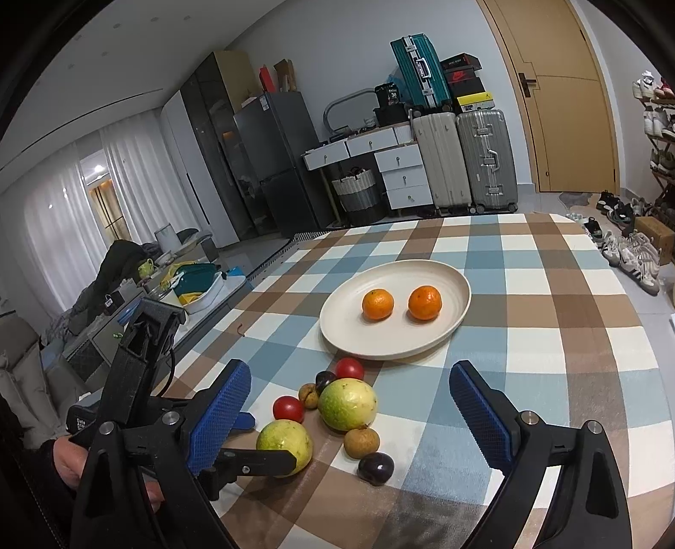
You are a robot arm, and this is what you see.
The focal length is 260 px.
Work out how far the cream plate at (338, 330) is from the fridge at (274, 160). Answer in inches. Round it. Roughly 99 inches in a straight line.
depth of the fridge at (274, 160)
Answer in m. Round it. Around 2.43 meters.
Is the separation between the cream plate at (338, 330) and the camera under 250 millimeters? no
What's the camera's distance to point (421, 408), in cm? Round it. Point (421, 408) sits about 21 centimeters away.
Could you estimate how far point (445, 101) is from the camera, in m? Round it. 1.51 meters.
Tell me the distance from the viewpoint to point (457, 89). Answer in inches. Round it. Point (457, 89) sits about 57 inches away.
